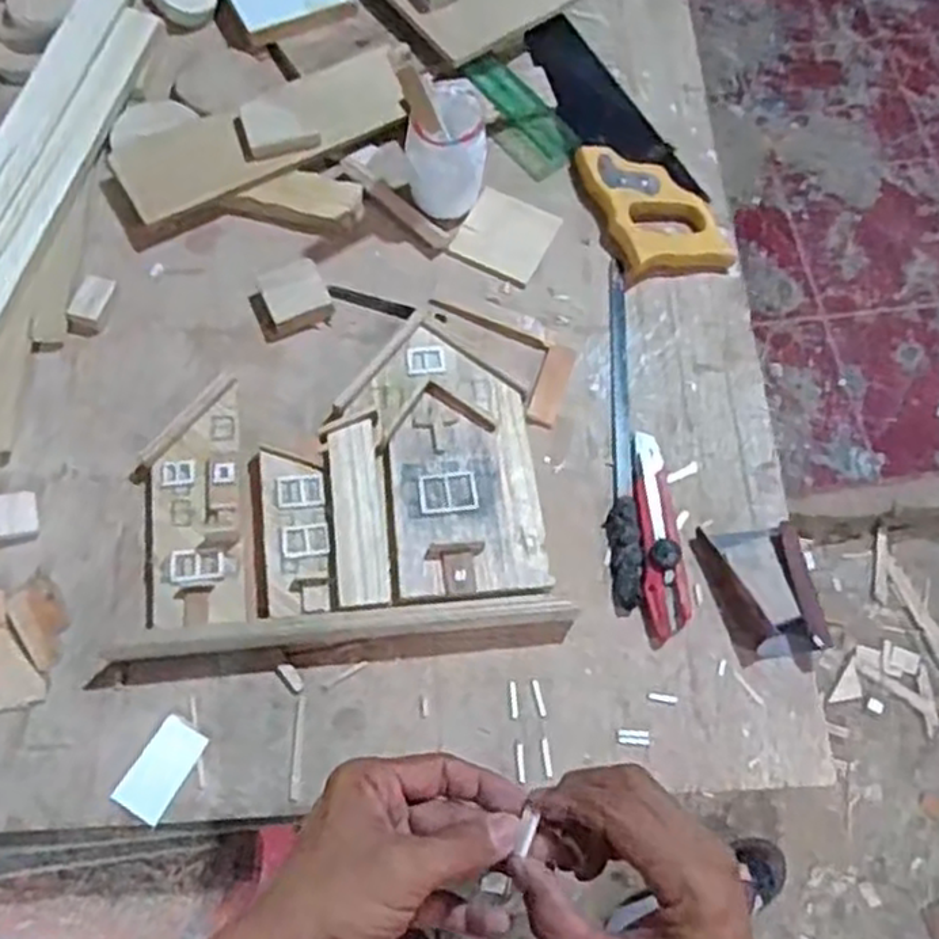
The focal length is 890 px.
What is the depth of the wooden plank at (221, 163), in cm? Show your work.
Endpoints: (127, 197), (399, 82)
Physical span ~ 26.5 cm
Apparent span = sqrt((399 - 127)**2 + (197 - 82)**2) = 295 px
Depth = focal length * physical span / apparent span = 890 * 26.5 / 295 = 79.9 cm
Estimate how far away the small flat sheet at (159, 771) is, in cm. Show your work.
Endpoints: (192, 726), (131, 814)
Physical span ~ 7.3 cm
Apparent span = sqrt((192 - 131)**2 + (814 - 726)**2) = 107 px
Depth = focal length * physical span / apparent span = 890 * 7.3 / 107 = 60.7 cm
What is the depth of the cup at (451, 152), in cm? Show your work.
Endpoints: (445, 79), (445, 226)
Physical span ~ 12.5 cm
Apparent span = 226 - 79 = 147 px
Depth = focal length * physical span / apparent span = 890 * 12.5 / 147 = 75.7 cm
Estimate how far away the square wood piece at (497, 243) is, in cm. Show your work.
Endpoints: (466, 218), (544, 258)
Physical span ~ 7.8 cm
Apparent span = sqrt((544 - 466)**2 + (258 - 218)**2) = 88 px
Depth = focal length * physical span / apparent span = 890 * 7.8 / 88 = 78.9 cm
